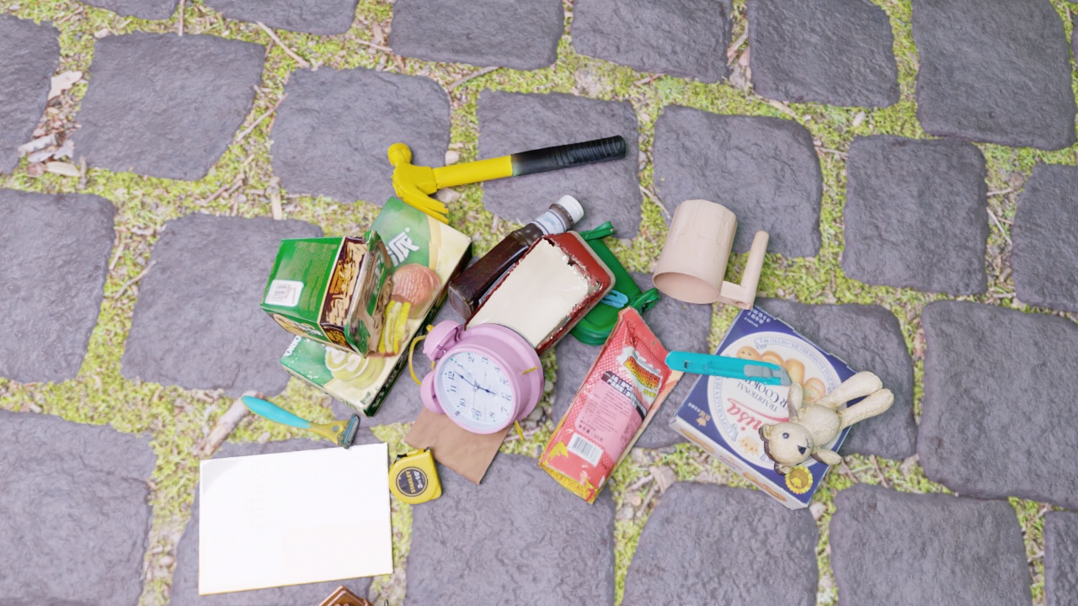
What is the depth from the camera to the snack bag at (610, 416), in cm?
88.5
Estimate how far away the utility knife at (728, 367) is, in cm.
90.2
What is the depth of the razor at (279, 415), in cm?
87.5
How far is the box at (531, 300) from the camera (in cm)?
86.2
